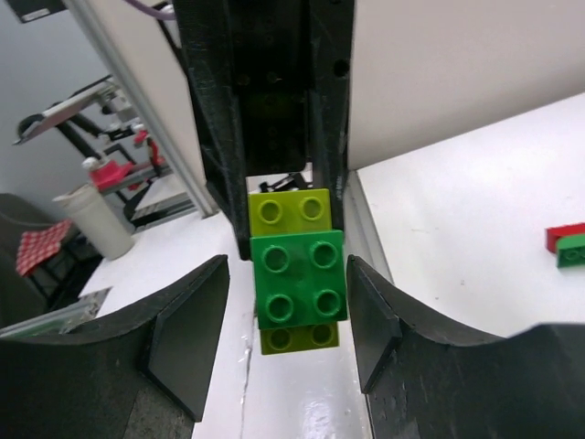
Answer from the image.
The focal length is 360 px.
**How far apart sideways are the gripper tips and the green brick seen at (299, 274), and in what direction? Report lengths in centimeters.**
Right by 0.6 centimeters.

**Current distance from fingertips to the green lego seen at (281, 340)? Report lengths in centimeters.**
About 3.1 centimeters.

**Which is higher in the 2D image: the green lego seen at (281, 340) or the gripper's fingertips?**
The gripper's fingertips.

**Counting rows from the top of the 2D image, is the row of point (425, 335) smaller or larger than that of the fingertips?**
Larger.

